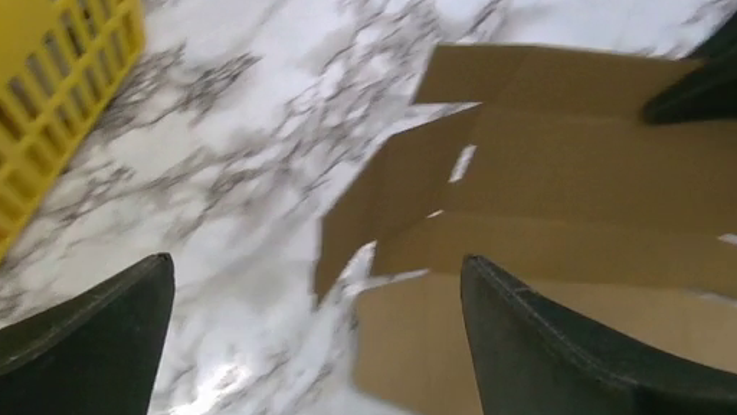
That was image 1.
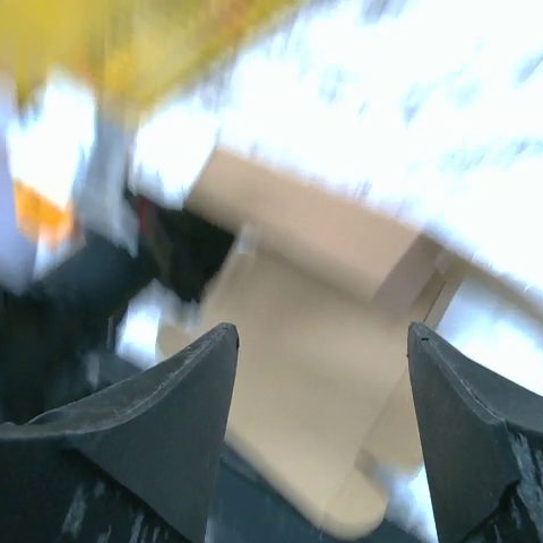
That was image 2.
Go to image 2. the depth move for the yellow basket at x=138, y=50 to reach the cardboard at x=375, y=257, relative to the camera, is closer
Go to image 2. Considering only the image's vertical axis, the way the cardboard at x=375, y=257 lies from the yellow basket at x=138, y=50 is down.
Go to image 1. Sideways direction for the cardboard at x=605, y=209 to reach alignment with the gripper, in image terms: left.
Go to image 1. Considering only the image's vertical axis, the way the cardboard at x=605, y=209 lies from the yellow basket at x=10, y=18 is down.
